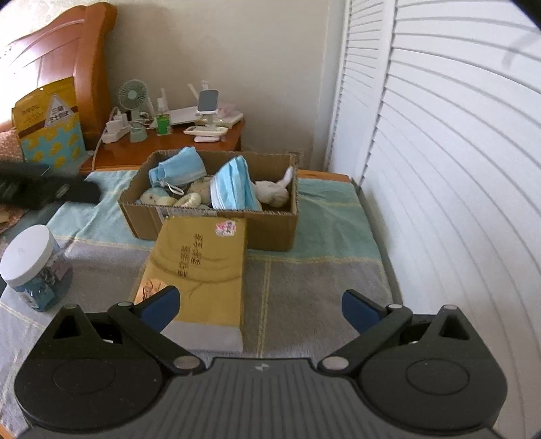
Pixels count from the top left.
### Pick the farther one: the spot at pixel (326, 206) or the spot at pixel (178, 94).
the spot at pixel (178, 94)

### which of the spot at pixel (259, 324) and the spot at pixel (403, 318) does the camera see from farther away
the spot at pixel (259, 324)

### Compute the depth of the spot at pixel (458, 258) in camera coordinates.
roughly 7.0 inches

